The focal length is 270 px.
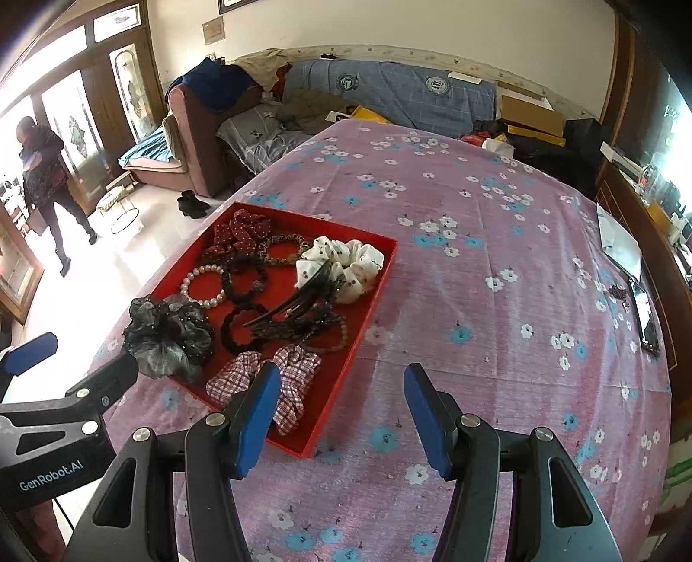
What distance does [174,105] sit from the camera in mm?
1078

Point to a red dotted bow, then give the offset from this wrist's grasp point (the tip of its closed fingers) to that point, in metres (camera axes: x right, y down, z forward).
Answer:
(238, 231), offset (-0.126, -0.116, 0.168)

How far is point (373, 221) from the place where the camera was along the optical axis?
0.360m

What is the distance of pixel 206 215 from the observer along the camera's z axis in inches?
64.19

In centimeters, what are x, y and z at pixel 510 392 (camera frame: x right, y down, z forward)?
(17.2, 9.6, 21.8)

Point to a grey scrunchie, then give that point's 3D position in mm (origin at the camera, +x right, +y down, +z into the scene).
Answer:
(167, 331), at (-163, 31, 209)

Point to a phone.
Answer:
(647,320)

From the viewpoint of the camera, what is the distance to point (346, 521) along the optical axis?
160 millimetres

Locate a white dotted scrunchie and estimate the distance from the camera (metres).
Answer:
(346, 264), 0.287 metres

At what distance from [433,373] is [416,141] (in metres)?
0.541

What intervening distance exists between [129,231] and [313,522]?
2.435m

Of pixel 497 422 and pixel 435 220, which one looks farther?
pixel 435 220

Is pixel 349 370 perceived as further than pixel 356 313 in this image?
No

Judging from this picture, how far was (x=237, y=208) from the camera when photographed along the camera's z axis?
336mm

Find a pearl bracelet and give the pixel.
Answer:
[203, 285]

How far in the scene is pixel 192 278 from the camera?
0.297m

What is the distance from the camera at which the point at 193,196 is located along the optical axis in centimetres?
158.8

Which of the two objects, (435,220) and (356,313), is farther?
(435,220)

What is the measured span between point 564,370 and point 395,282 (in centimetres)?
23.9

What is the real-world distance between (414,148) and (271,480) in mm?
631

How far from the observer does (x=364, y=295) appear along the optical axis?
281 millimetres

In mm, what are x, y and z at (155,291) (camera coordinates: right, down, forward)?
(-216, -8, 255)

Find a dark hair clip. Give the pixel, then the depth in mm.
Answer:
(299, 303), 242 mm
